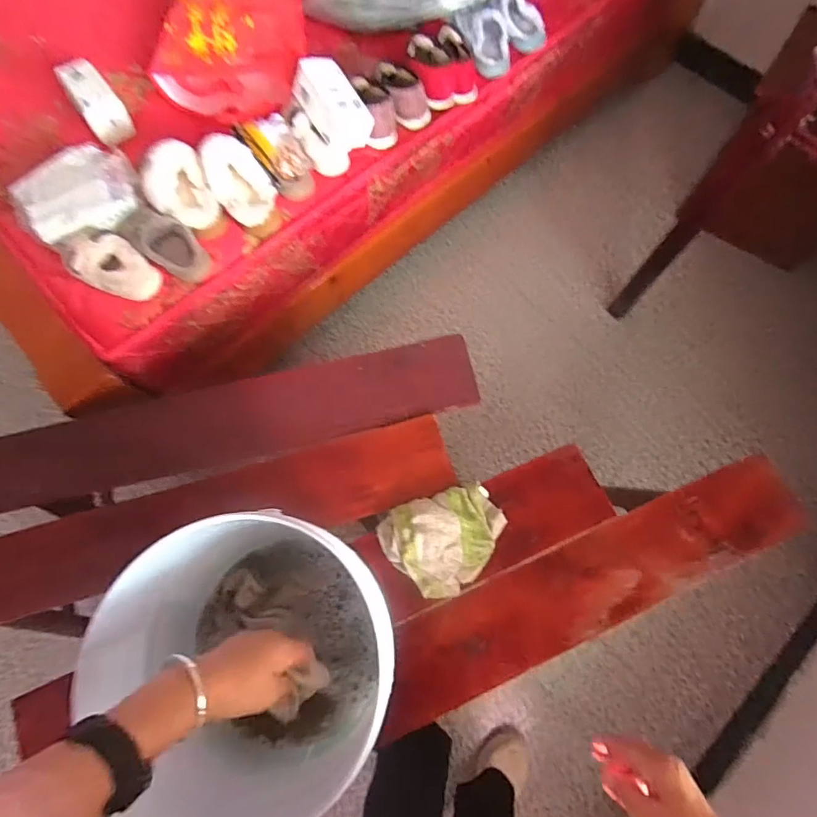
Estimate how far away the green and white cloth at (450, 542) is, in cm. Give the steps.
Opposite edges: (398, 570), (488, 492)
Actual size parallel to the image plane ≈ 20.2 cm
Apparent size = √((488 − 398)² + (570 − 492)²) = 119 px
Focal length ≈ 490 px
Depth = focal length × actual size ÷ apparent size = 490 × 20.2 ÷ 119 = 83.2 cm
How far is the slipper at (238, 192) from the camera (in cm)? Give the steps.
Opposite edges: (204, 138), (273, 231)
Actual size parallel to the image plane ≈ 24.3 cm
Apparent size = √((273 − 204)² + (231 − 138)²) = 116 px
Depth = focal length × actual size ÷ apparent size = 490 × 24.3 ÷ 116 = 102.6 cm
